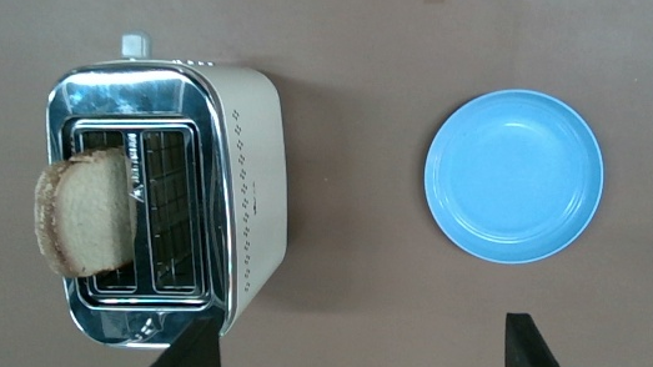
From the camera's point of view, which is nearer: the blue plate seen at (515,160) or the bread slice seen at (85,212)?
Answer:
The bread slice is nearer the lens.
